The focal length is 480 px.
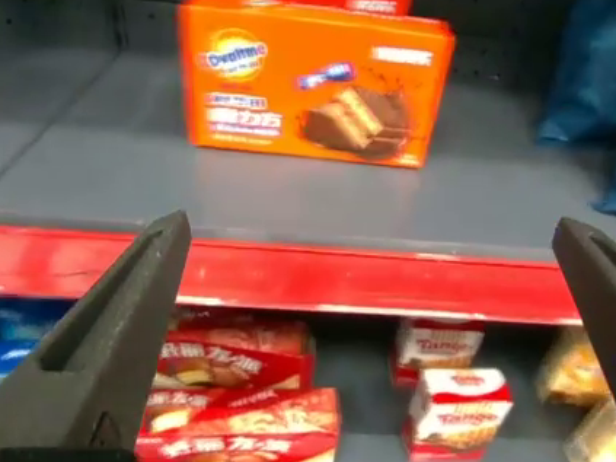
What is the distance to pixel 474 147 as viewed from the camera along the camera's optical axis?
0.40 meters

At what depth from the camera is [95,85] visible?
422 millimetres

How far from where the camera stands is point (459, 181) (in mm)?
358

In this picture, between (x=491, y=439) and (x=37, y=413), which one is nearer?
(x=37, y=413)

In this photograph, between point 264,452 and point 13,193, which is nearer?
point 13,193

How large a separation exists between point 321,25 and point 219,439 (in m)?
0.40

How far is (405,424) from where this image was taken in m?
0.58

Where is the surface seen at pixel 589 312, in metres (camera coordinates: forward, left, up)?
(0.100, -0.062, -0.018)

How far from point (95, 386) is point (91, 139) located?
318mm

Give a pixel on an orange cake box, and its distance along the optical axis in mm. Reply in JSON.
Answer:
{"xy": [313, 82], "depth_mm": 339}

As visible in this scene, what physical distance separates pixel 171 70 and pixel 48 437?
1.457 ft

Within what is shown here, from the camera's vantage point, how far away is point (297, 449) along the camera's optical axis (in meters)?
0.50

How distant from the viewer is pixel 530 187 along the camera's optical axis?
35.9cm

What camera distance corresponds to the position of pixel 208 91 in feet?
1.13

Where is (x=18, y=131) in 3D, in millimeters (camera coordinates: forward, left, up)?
(351, 203, 70)

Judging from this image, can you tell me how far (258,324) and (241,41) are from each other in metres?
0.35

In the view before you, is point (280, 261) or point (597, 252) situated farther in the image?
point (280, 261)

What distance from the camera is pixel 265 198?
0.32 metres
